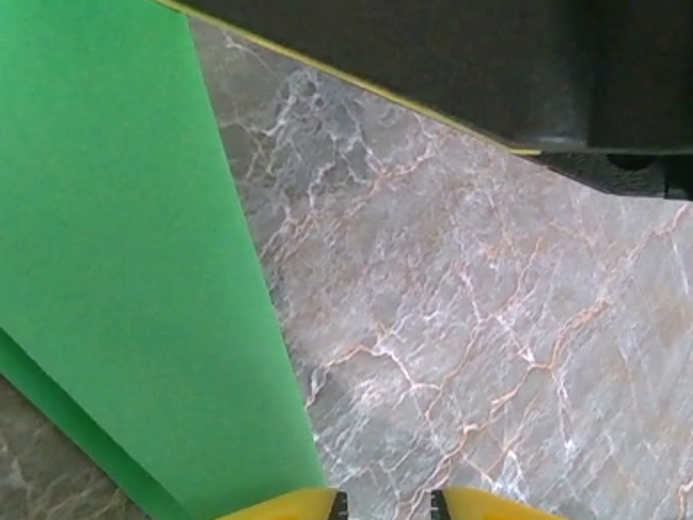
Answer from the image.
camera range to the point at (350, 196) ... 12 cm.
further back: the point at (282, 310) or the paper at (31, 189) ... The point at (282, 310).
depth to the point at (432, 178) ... 14 cm.
